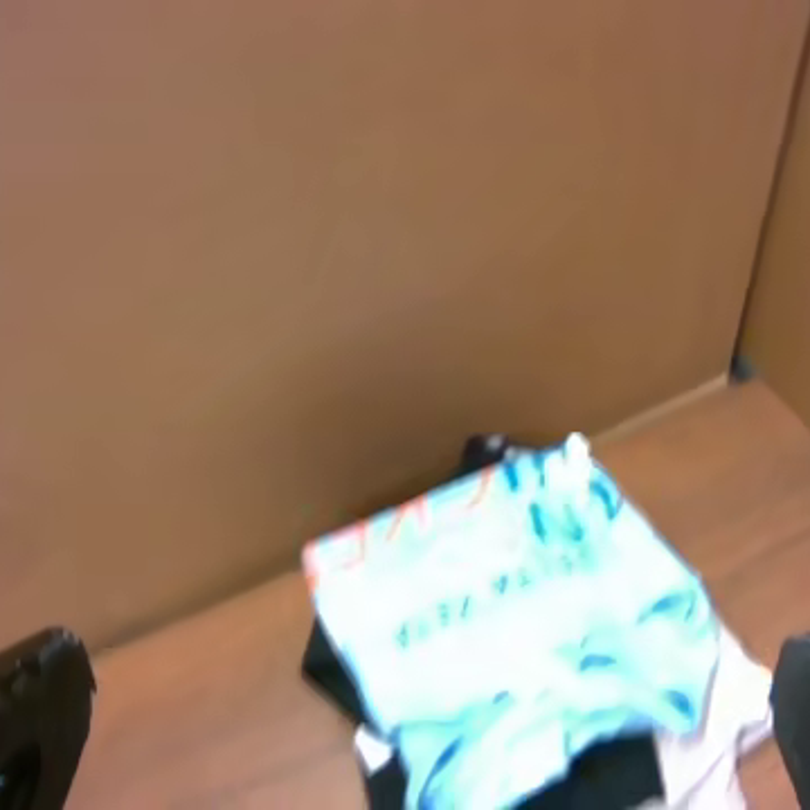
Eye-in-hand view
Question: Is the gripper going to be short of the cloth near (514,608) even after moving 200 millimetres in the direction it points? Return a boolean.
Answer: True

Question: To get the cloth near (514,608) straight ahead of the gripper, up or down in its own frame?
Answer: In the gripper frame, the vertical direction toward the cloth near (514,608) is down.

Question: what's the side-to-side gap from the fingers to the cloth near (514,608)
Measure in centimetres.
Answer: Roughly 5.1 centimetres to the right for the cloth near (514,608).

